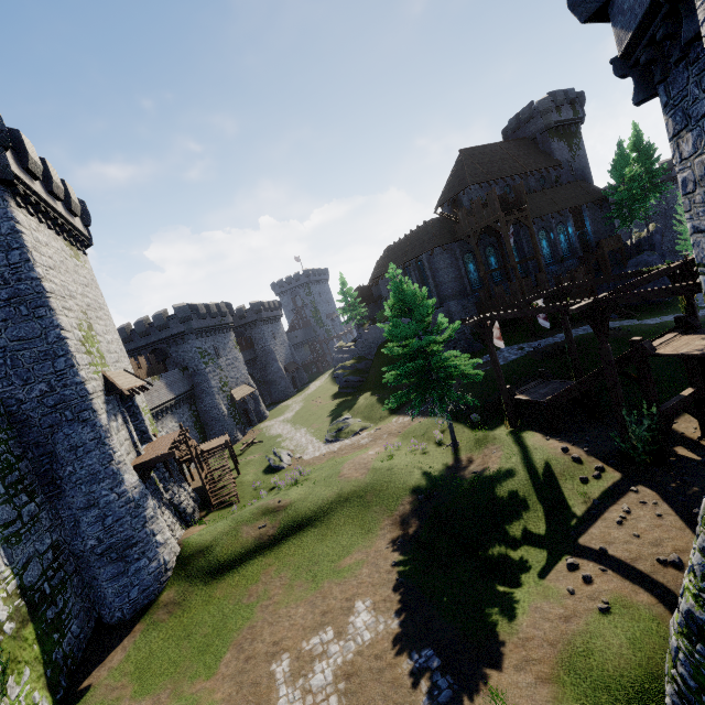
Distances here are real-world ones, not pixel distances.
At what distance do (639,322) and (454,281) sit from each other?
16.7 metres

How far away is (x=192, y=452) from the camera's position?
24234 mm

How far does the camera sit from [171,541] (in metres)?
17.7

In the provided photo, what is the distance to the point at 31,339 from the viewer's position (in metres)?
15.5

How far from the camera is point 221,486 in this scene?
25.8 meters

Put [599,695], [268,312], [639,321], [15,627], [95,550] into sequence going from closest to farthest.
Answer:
[599,695] → [15,627] → [95,550] → [639,321] → [268,312]

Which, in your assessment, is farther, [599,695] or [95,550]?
[95,550]

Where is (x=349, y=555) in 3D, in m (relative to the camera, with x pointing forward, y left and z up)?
(15.61, 0.12, -9.00)

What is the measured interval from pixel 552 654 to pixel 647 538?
484 centimetres

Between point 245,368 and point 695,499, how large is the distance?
153 feet

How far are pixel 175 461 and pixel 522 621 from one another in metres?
24.1

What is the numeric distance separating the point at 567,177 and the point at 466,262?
23.2 m

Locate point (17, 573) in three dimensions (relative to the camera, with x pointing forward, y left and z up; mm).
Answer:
(12539, 11932, -7857)

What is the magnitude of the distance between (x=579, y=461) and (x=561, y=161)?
46.6 metres

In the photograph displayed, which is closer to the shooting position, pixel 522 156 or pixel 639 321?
pixel 639 321

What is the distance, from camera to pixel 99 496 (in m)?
15.8

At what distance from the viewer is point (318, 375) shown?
2859 inches

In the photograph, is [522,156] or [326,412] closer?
[326,412]

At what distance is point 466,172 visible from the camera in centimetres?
4178

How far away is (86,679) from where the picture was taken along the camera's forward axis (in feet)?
42.7

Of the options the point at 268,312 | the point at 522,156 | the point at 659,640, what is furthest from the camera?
the point at 268,312

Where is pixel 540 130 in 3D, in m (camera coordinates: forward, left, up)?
(46.12, -24.58, 29.04)

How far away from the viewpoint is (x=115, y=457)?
1658cm
